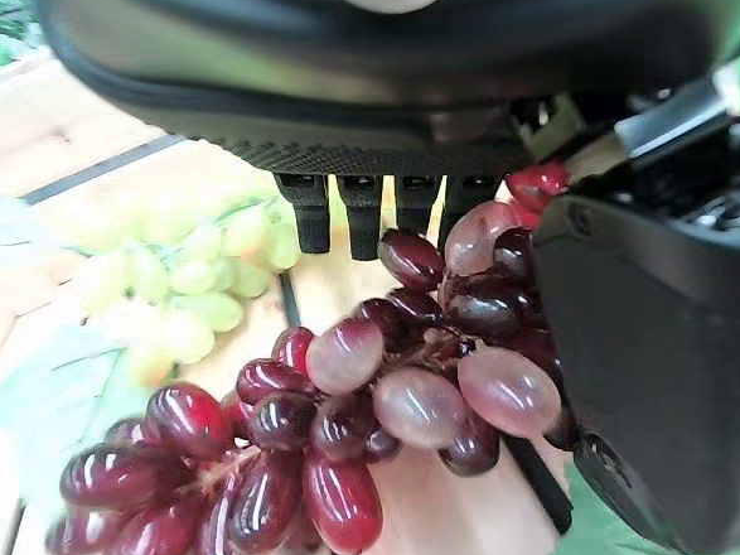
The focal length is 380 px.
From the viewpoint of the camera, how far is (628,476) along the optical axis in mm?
80

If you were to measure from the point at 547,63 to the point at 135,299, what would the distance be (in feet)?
0.662

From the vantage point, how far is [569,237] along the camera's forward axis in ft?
0.198

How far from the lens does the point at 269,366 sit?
0.126 meters

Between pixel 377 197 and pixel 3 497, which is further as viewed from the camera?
pixel 3 497

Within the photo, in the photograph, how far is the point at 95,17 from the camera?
4.6 cm

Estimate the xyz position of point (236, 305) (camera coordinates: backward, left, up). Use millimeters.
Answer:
(-211, 72, -15)

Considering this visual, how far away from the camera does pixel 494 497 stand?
11.9 centimetres

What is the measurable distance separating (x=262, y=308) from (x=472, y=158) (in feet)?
0.547

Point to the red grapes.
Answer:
[375, 403]

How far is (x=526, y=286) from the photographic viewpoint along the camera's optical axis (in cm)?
10.6

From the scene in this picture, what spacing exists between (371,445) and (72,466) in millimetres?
88

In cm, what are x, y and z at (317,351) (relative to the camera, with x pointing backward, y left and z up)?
(-10.7, 1.5, -2.0)

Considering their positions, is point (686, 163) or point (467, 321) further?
point (467, 321)

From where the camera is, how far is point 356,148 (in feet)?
0.217

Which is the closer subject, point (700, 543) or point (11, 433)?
point (700, 543)

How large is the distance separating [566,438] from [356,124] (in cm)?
8.8

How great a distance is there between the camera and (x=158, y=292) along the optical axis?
0.631 ft
